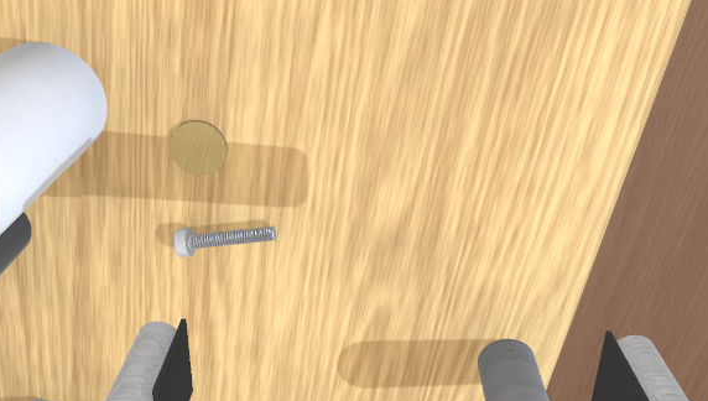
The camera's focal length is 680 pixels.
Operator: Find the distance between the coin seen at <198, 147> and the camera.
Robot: That's 25.4 centimeters.
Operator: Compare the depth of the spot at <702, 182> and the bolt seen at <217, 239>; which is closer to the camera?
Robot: Pretty sure it's the bolt seen at <217, 239>.
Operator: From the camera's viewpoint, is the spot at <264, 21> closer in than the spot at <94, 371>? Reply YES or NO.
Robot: YES
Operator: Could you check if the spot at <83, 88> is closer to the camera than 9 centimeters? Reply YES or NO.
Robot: NO
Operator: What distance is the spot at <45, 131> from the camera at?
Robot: Around 20.3 centimeters.
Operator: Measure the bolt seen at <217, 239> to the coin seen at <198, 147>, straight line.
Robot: ~3.7 centimeters
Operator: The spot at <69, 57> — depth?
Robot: It's about 23.6 centimeters away.
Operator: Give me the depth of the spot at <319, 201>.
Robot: It's 26.5 centimeters away.
